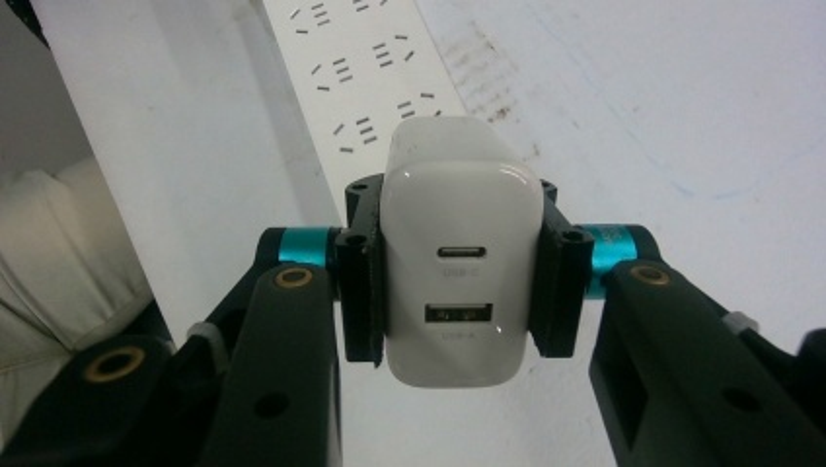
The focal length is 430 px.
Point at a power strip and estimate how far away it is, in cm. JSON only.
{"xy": [361, 74], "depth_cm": 24.6}
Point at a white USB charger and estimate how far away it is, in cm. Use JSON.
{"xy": [460, 257], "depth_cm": 9.0}
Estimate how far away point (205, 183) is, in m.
0.269
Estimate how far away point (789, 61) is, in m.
0.266
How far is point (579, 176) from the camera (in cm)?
25.6
